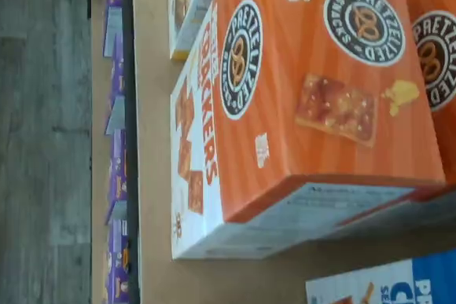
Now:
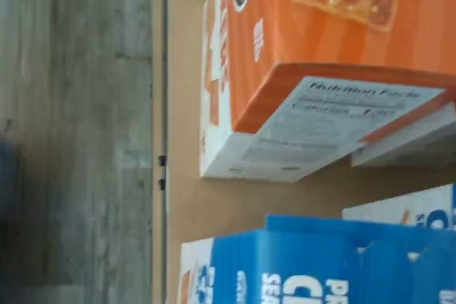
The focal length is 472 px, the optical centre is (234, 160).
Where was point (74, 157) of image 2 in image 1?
[6, 236]
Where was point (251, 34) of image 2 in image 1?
[251, 143]
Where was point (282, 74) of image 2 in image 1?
[289, 181]
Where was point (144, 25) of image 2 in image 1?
[82, 100]
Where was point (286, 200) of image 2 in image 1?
[255, 277]
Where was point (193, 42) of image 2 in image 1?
[161, 130]
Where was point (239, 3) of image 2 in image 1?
[232, 112]
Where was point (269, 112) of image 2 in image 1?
[265, 207]
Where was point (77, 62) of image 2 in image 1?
[11, 137]
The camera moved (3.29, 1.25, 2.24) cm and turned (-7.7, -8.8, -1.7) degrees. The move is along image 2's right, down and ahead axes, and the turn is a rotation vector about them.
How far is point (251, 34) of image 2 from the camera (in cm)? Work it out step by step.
Same point in image 1: (251, 143)
Lens distortion: small
With the camera's turn undone = (251, 143) rotated by (7.7, 8.8, 1.7) degrees = (327, 79)
Parallax in x = 327 - 251 = 76 px
Pixels from centre = 327 - 234 = 93 px
Depth = (focal length * move right - pixels from centre * move ahead) / parallax = (472 * 3.29 - 93 * 2.24) / 76 = (1552.88 - 208.32) / 76 = 1344.56 / 76 = 17.7 cm
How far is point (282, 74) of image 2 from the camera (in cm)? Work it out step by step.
Same point in image 1: (289, 181)
Lens distortion: small
With the camera's turn undone = (289, 181) rotated by (7.7, 8.8, 1.7) degrees = (365, 120)
Parallax in x = 365 - 282 = 83 px
Pixels from centre = 365 - 234 = 131 px
Depth = (focal length * move right - pixels from centre * move ahead) / parallax = (472 * 3.29 - 131 * 2.24) / 83 = (1552.88 - 293.44) / 83 = 1259.44 / 83 = 15.2 cm
